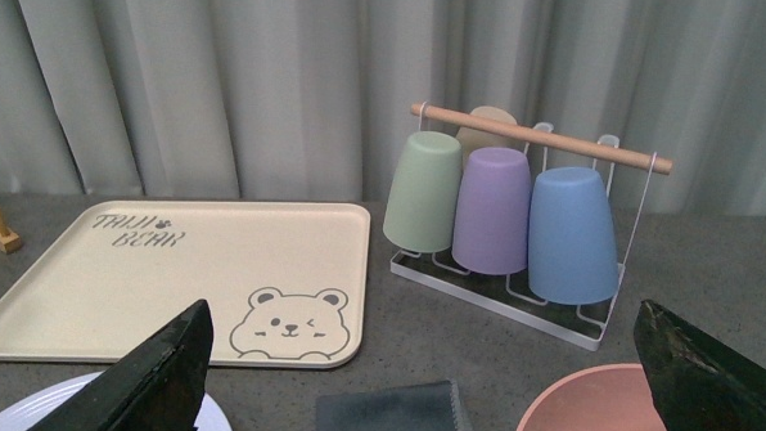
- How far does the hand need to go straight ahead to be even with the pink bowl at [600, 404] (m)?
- 0.150 metres from the fingertips.
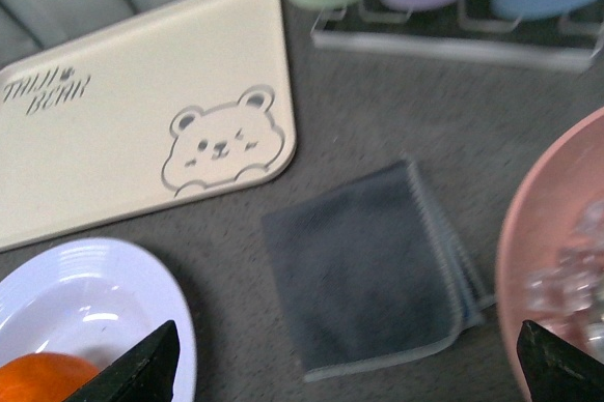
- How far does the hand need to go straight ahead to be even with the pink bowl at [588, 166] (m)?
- 0.104 metres from the fingertips.
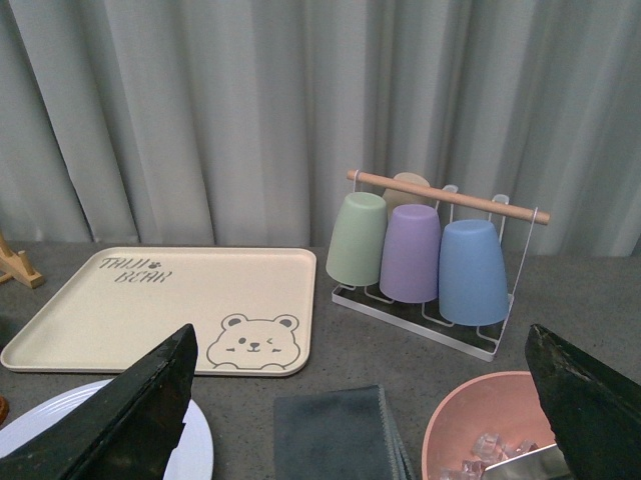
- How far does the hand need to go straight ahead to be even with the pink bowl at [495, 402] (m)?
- 0.152 metres from the fingertips.
